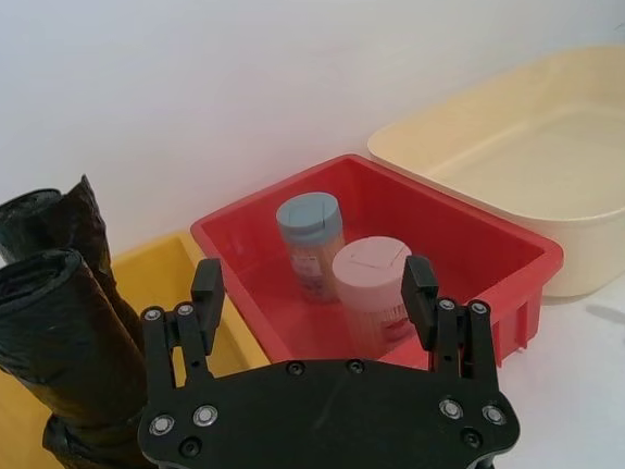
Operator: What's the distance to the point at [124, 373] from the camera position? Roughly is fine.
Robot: 8 in
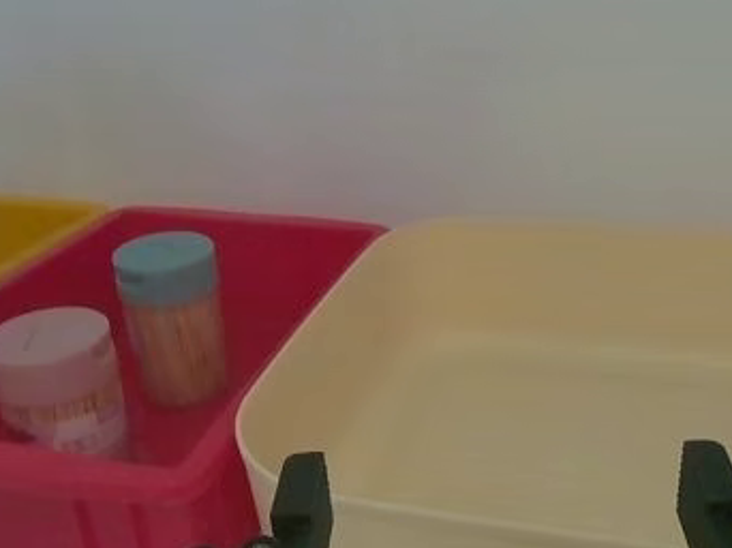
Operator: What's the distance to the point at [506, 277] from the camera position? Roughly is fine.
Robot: 18 in
